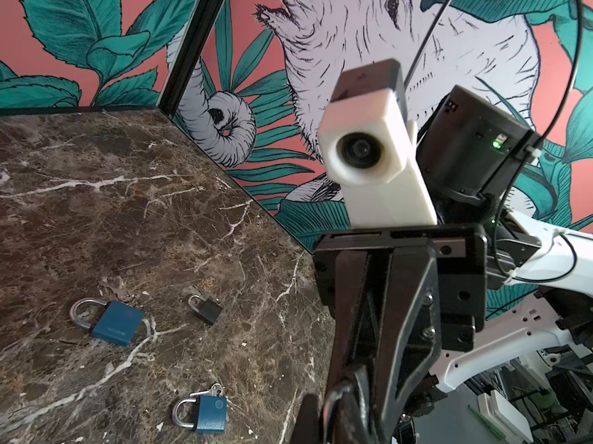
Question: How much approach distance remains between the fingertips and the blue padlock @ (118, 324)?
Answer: About 21 centimeters.

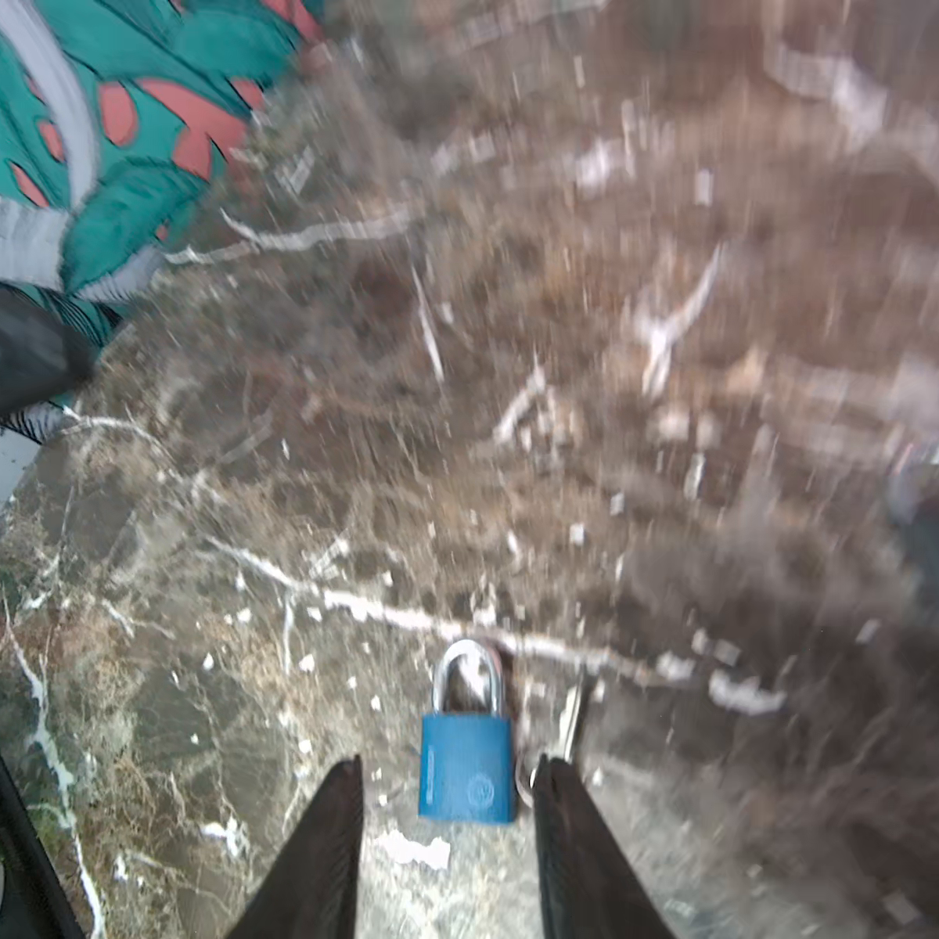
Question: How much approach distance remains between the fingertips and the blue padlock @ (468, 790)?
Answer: About 6 centimeters.

